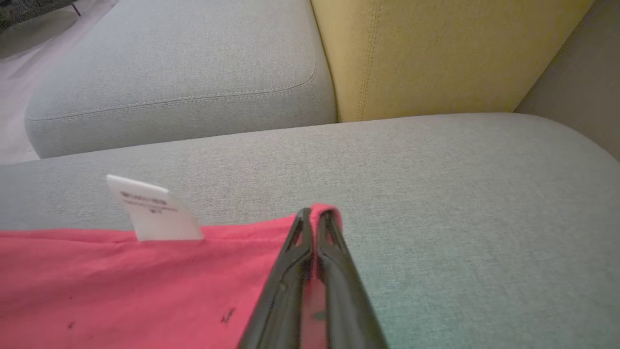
### For the spot at pixel [379, 47] and the spot at pixel [69, 20], whose distance to the camera is larger?
the spot at pixel [69, 20]

### Guess how far the spot at pixel [84, 210] is from the lens. (in millimeters)
200 mm

### Quick check: how far is the spot at pixel [379, 47] from the spot at pixel [84, 210]? (in millimeters)
357 mm

### Please report the distance between the lens and the spot at pixel [302, 100]. (in millimeters)
390 mm

### Would you say the spot at pixel [433, 48] or the spot at pixel [470, 170] is farther from the camera?
the spot at pixel [433, 48]

### Depth estimate for the spot at pixel [250, 141], please. (in millimeters)
271 mm

### In three-dimensional space, how far apart are the spot at pixel [302, 100] and the spot at pixel [470, 170]? (in millimeters)
269 mm

